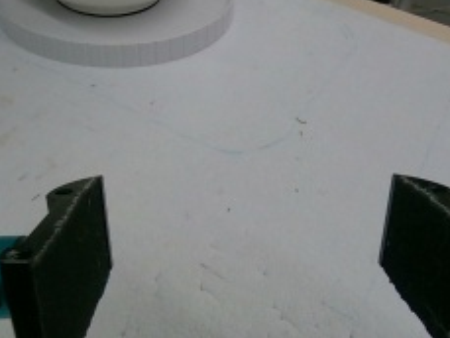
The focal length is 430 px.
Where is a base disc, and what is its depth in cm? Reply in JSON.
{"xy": [112, 36], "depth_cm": 25.9}
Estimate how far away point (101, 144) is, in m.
0.22
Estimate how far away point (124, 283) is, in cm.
17.0
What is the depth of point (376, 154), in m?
0.23
